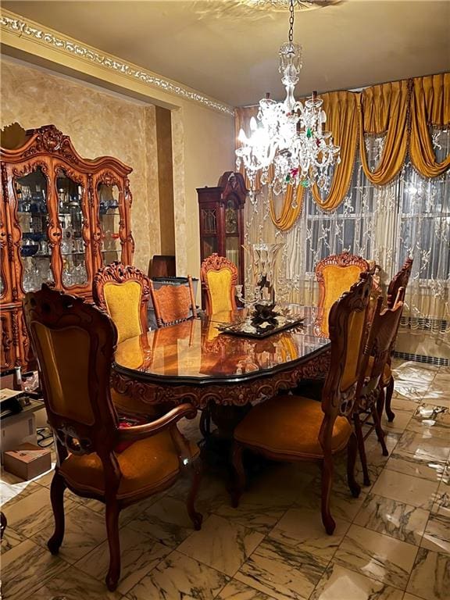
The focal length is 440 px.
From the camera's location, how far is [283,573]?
1.76m

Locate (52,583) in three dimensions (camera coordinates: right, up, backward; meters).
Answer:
(-0.67, -1.11, -1.71)

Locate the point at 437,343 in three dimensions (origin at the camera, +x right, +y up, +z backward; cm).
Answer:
(216, -44, -447)

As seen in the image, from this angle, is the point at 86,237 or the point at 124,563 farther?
the point at 86,237

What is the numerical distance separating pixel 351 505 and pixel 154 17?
322 cm

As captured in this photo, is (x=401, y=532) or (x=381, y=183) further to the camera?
(x=381, y=183)

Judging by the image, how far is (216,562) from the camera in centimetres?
182

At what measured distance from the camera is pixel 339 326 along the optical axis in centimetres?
178

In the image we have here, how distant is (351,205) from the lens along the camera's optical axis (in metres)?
4.70

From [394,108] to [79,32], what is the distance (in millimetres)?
2926

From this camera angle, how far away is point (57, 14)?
293cm

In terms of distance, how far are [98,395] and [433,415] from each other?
2.66 meters

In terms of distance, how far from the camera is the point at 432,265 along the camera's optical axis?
4391 millimetres

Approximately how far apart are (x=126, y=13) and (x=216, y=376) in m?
2.52

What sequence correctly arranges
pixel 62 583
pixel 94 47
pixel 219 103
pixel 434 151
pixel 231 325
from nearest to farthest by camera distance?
1. pixel 62 583
2. pixel 231 325
3. pixel 94 47
4. pixel 434 151
5. pixel 219 103

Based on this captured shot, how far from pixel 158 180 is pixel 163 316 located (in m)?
2.33

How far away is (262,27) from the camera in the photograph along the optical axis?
10.3 ft

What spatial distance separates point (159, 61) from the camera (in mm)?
3756

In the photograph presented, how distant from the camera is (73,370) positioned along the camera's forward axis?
61.7 inches

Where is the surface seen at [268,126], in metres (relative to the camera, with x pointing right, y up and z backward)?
(0.32, 1.28, -3.25)

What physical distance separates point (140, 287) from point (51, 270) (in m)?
1.08

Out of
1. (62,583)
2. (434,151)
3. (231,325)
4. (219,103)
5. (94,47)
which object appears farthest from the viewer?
(219,103)
